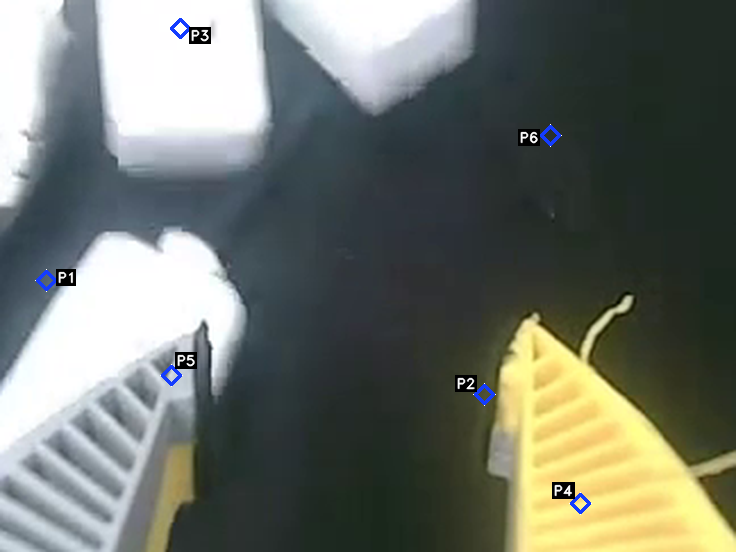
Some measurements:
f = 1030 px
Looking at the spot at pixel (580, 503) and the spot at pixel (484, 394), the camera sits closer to the spot at pixel (580, 503).
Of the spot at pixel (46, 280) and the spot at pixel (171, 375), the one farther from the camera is the spot at pixel (46, 280).
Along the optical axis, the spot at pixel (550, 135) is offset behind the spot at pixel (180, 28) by 31 millimeters.
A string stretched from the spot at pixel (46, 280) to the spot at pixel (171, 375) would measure 89 millimeters.
